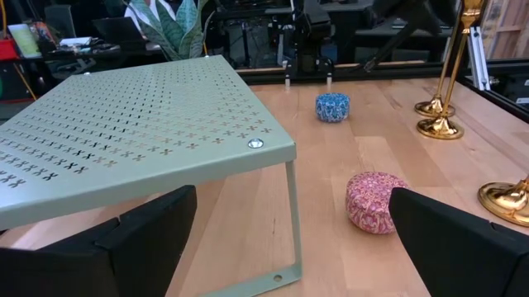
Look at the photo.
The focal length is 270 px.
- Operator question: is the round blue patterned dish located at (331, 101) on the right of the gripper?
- Yep
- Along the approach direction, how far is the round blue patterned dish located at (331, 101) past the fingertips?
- 39.3 centimetres
